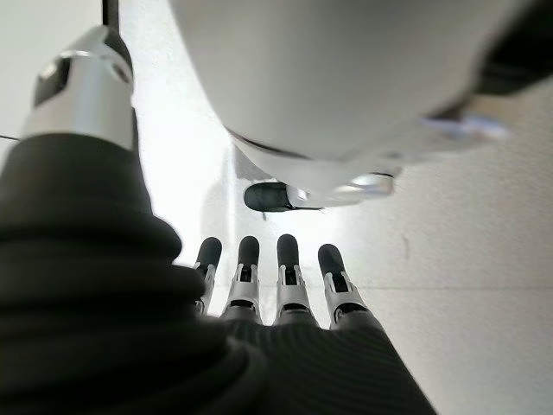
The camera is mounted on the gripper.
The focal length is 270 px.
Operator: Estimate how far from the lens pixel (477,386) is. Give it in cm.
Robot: 58.6 centimeters, roughly.
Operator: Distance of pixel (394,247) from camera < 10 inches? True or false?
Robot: false
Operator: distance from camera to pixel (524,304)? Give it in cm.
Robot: Roughly 56.7 centimeters.
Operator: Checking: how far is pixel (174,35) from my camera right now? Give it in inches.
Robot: Its depth is about 22.3 inches.
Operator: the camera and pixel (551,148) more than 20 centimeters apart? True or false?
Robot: true
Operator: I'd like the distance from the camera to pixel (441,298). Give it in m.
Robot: I'd say 0.587 meters.
